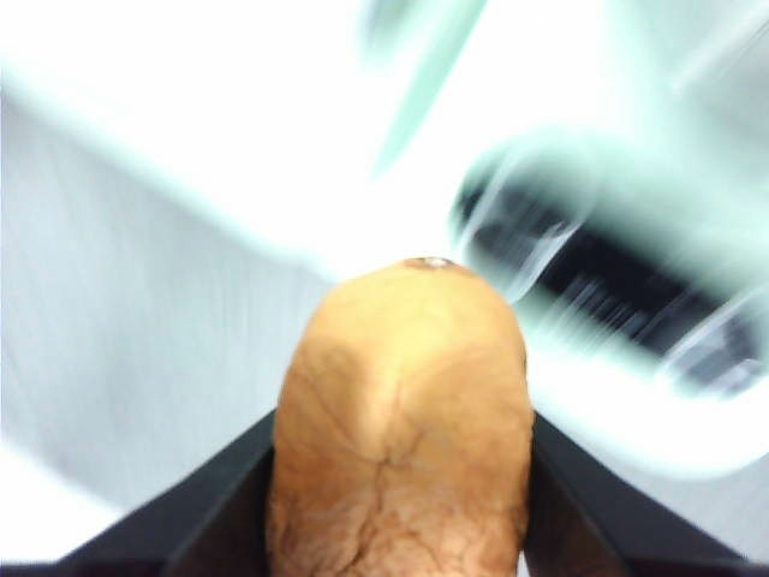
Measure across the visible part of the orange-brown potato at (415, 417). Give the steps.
True span ~ 4.2 cm
Endpoints: (276, 417), (532, 417)
Apparent span = 532 - 276 = 256 px
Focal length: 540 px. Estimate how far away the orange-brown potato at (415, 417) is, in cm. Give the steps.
Distance from the camera = focal length * true span / apparent span = 540 * 4.2 / 256 = 8.9 cm
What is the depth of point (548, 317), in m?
0.207
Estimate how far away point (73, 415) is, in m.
0.307
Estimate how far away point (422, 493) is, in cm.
8.2
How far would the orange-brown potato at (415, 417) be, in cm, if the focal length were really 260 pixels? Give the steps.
Distance from the camera = focal length * true span / apparent span = 260 * 4.2 / 256 = 4.3 cm
